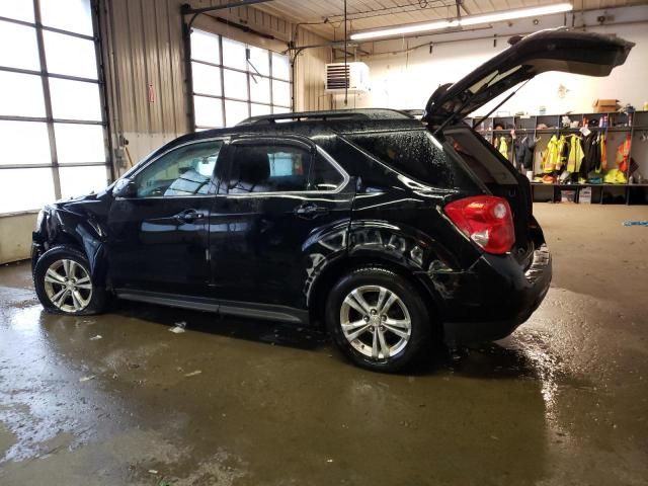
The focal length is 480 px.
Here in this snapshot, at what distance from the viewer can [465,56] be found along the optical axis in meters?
12.6

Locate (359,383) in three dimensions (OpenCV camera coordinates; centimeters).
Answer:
(21, 80, 273)

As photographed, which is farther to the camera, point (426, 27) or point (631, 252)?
point (426, 27)

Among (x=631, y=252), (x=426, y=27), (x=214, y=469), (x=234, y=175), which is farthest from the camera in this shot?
(x=426, y=27)

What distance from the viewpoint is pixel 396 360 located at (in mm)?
2764

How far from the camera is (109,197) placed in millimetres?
3625

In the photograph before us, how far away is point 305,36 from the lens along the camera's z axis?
39.1ft

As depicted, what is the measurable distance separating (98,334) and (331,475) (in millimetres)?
2336

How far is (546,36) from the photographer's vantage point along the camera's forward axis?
237 centimetres

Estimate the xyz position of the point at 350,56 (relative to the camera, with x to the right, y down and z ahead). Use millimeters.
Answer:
(771, -5365, 13695)

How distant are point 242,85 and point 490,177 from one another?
7.99 m

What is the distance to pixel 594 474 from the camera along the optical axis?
194 cm

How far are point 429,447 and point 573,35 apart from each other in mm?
2083

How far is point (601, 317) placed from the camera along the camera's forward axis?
3.78m

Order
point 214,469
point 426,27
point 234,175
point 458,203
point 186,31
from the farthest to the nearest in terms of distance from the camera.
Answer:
point 426,27 > point 186,31 > point 234,175 > point 458,203 > point 214,469

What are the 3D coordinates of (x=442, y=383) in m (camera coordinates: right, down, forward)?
(0.68, 0.80, 2.72)

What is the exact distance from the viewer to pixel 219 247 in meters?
3.16

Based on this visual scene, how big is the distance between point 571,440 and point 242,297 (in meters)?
2.01

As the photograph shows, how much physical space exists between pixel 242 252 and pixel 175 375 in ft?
2.78

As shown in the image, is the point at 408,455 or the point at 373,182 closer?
the point at 408,455

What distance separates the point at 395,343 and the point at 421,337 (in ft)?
0.79

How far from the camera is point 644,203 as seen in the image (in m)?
11.2

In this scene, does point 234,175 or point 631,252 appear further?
point 631,252
